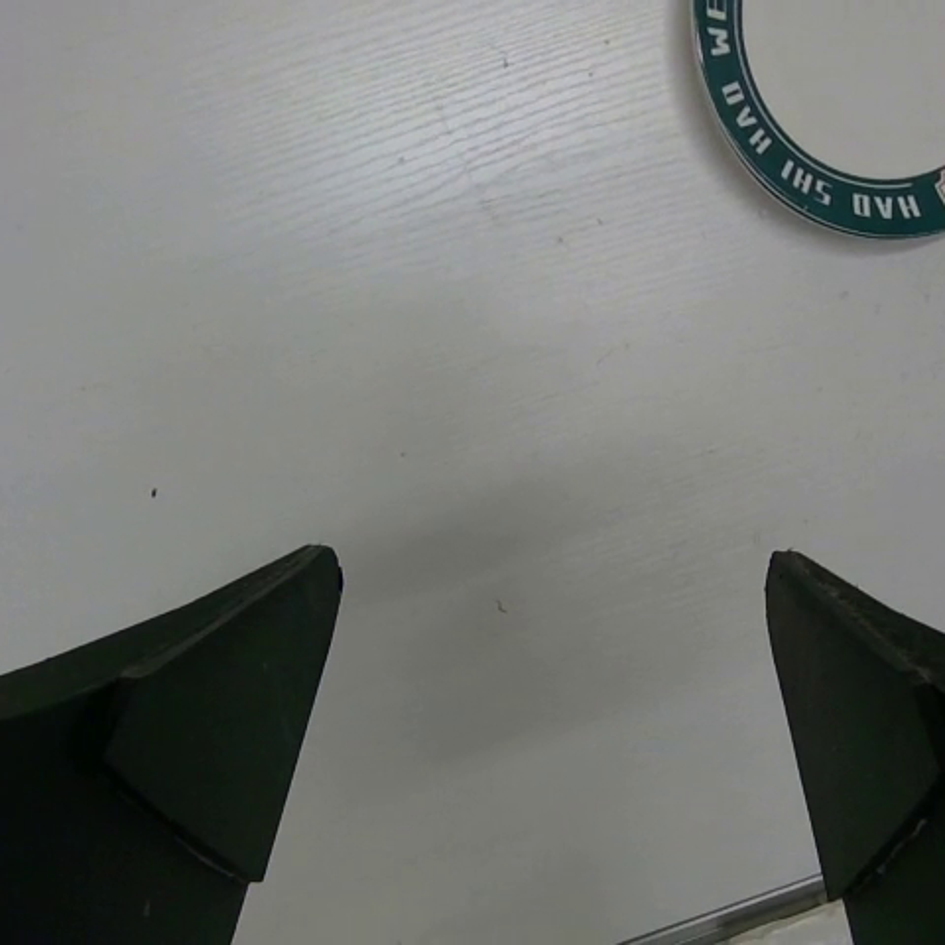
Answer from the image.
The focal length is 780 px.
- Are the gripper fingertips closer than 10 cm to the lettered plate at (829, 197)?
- No
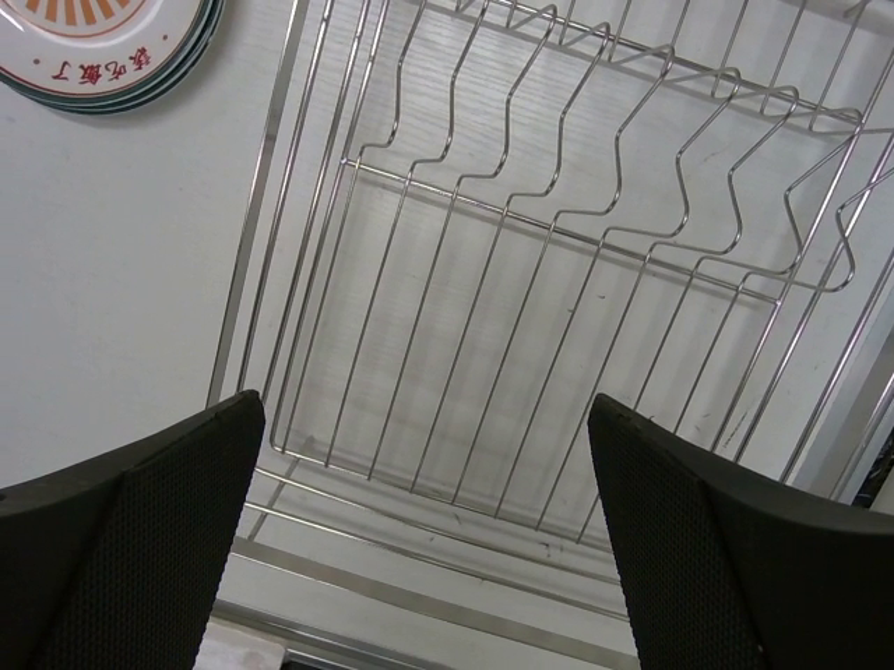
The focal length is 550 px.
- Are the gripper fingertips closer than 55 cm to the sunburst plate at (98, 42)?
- Yes
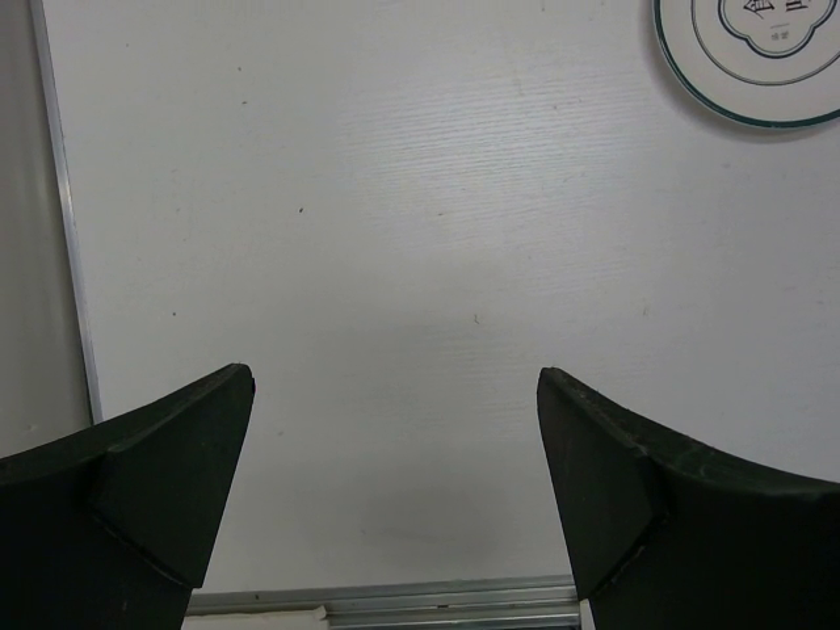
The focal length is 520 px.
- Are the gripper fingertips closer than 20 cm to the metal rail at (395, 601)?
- No
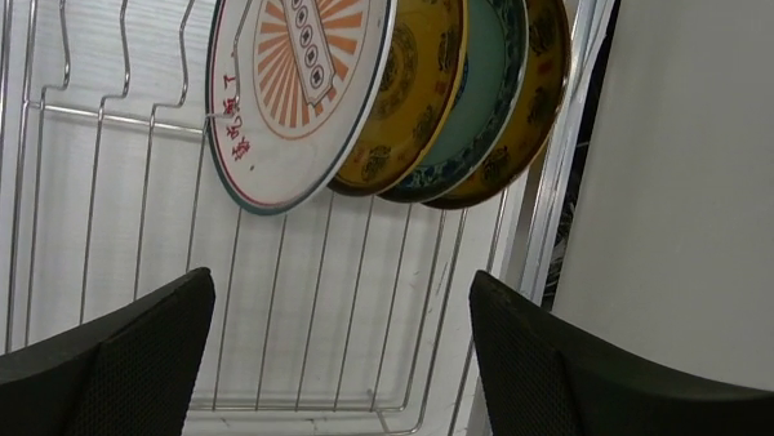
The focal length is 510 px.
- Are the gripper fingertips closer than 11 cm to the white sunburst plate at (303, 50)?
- No
